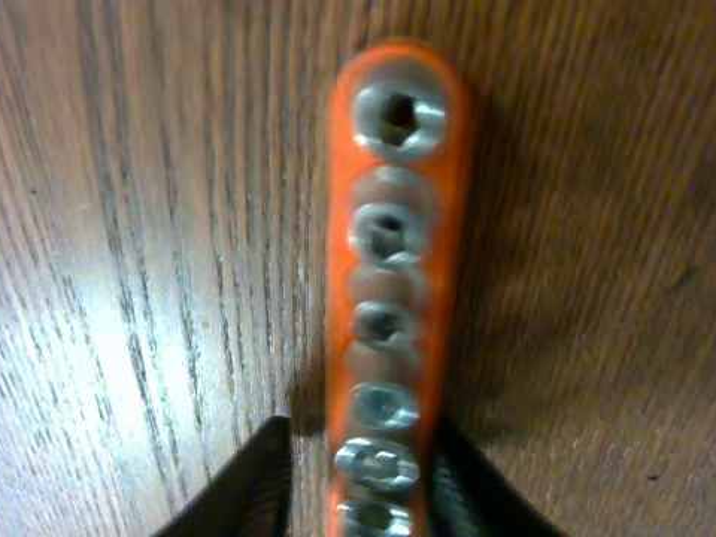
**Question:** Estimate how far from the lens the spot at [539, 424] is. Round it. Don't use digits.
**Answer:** Nine centimetres.

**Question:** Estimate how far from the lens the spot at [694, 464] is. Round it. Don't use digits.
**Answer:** Nine centimetres.

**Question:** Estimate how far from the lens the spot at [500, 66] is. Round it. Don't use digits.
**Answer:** Six centimetres.

